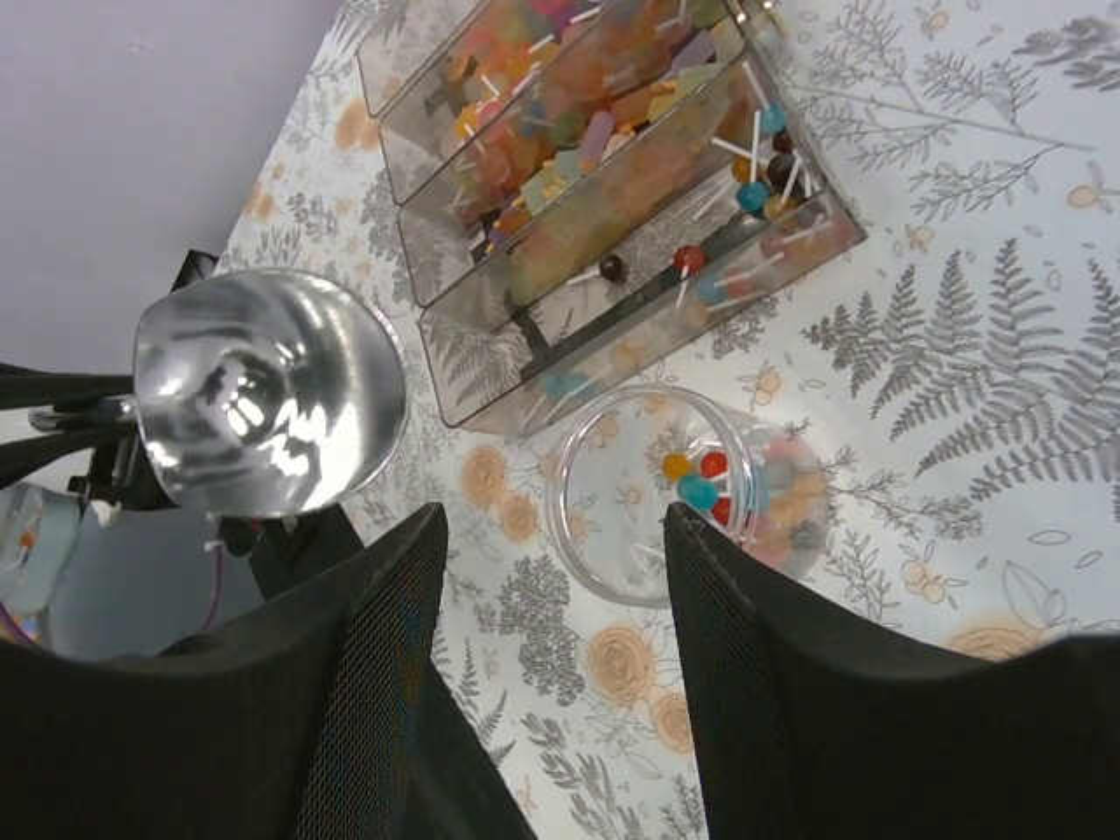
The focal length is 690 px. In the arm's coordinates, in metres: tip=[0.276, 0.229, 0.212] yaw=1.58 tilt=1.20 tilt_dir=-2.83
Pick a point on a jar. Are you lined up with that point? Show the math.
Jar: pixel (648, 447)
Where the gripper would land if lowered vertically: (835, 550)
Gap right in the image ≈ -0.091 m
Gap up in the image ≈ 0.057 m
Image right, in the arm's axes = (cos(yaw), sin(yaw)) = (cos(1.58), sin(1.58)) = (-0.009, 1.000)
Image up, in the arm's axes = (-sin(yaw), cos(yaw)) = (-1.000, -0.009)
Move = gap right × image right + gap up × image up = -0.091 × (-0.009, 1.000) + 0.057 × (-1.000, -0.009) = (-0.056, -0.092) m
Target = tip + move = (0.276, 0.229) + (-0.056, -0.092) = (0.220, 0.137) m
Length of the move = √((-0.056)² + (-0.092)²) = 0.108 m
Lined up (within 0.02 m)? 0.108 ≥ 0.02, so no
